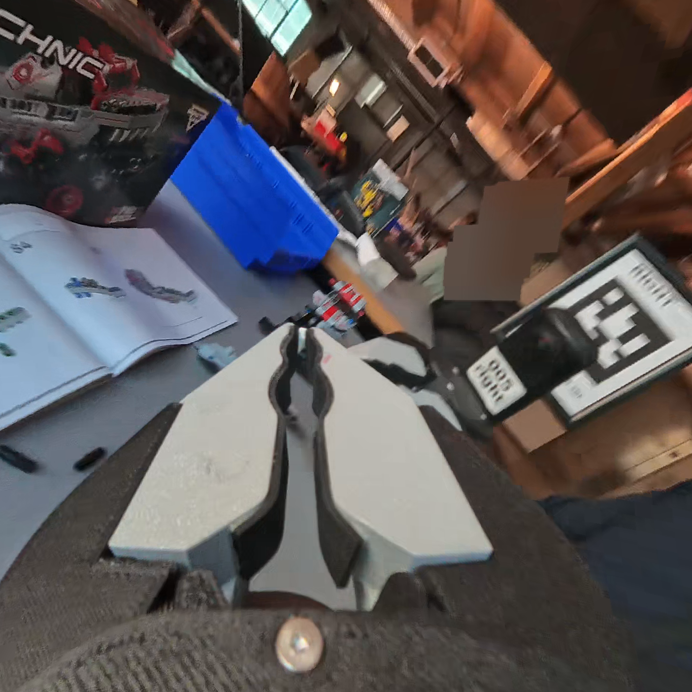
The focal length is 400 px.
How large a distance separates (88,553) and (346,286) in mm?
437

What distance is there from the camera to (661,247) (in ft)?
17.140

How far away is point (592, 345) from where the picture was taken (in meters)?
0.261

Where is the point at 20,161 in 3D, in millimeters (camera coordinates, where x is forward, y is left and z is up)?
(214, 188, 105)

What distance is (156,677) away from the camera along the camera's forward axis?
4.2 cm

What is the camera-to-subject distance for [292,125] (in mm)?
3569

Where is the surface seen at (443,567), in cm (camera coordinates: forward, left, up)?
(6.3, -1.5, -3.5)

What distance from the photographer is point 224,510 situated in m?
0.067

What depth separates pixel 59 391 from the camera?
18.3 cm

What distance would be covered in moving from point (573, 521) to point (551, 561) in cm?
37.8

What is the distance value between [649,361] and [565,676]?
909 millimetres

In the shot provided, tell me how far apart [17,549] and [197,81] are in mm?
325

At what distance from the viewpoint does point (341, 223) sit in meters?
1.030

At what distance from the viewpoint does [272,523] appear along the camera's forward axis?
70 millimetres

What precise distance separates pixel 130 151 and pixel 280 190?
1.415 ft

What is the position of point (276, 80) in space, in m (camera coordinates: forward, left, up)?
(3.223, 0.589, 2.090)

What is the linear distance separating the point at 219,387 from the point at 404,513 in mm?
54

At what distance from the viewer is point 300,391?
41.6 cm
